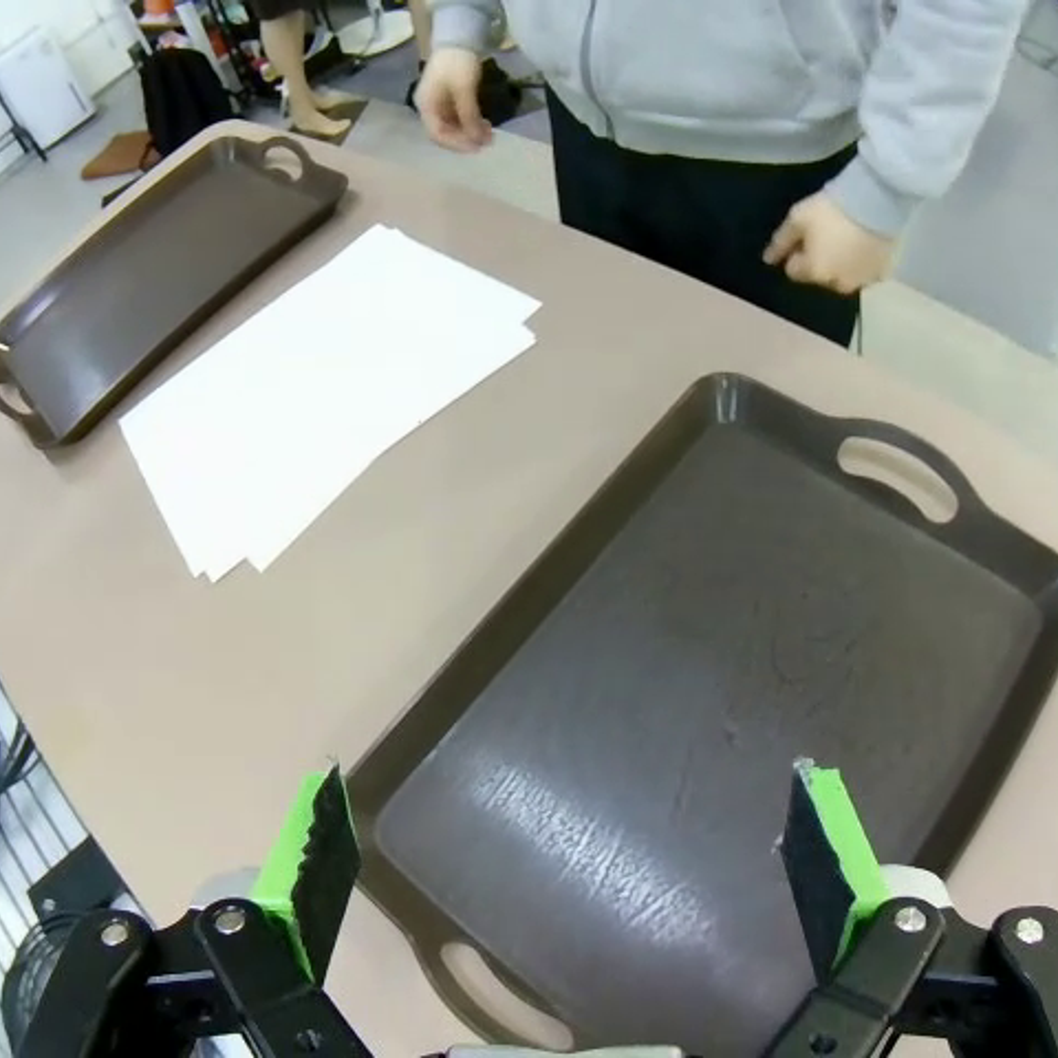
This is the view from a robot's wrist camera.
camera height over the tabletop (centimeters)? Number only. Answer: 43.6
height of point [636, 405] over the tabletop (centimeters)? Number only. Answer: 0.0
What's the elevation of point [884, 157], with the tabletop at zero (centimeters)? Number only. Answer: 10.8
